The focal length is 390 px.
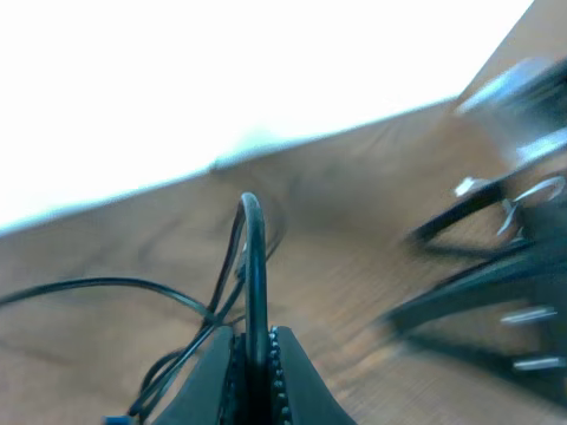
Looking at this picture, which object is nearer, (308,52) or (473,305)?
(473,305)

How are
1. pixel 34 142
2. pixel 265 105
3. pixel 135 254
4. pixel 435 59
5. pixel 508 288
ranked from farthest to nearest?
pixel 435 59
pixel 265 105
pixel 135 254
pixel 34 142
pixel 508 288

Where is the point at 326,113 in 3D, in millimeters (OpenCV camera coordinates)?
(70, -162, 639)

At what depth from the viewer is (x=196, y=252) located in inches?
18.81

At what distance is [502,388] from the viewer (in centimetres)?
49.4

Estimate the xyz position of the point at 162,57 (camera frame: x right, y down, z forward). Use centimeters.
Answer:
(-12.0, -15.4, 37.2)

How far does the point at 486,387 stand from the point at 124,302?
1.467 ft

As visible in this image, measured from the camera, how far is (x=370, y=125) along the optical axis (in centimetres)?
72.8

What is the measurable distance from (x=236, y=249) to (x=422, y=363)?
268mm

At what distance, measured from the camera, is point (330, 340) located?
0.464 meters

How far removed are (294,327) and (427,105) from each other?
0.586 m

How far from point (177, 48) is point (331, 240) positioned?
1.046ft

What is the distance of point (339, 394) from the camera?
43.0cm

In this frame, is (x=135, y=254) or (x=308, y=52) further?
(x=308, y=52)

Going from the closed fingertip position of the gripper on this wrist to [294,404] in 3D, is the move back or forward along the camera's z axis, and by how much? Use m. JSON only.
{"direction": "back", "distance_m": 0.034}

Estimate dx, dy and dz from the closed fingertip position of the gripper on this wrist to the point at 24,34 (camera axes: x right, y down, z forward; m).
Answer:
(-0.194, -0.173, 0.187)

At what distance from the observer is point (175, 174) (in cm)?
53.1

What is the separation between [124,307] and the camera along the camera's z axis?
41.3 cm

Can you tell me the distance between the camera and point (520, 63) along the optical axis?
2.595 ft

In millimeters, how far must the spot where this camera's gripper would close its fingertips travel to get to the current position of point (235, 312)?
367

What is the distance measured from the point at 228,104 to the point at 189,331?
0.279 metres

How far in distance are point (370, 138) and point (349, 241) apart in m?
0.238

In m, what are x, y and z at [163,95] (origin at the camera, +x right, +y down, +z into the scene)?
(-0.131, -0.128, 0.410)

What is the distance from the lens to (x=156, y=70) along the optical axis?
380 mm

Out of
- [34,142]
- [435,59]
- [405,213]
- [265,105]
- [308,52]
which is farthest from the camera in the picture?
[435,59]

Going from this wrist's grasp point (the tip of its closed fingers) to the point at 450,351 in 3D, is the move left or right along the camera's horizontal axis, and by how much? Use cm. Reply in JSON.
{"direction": "right", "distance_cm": 8.5}

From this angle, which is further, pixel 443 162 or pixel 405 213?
pixel 443 162
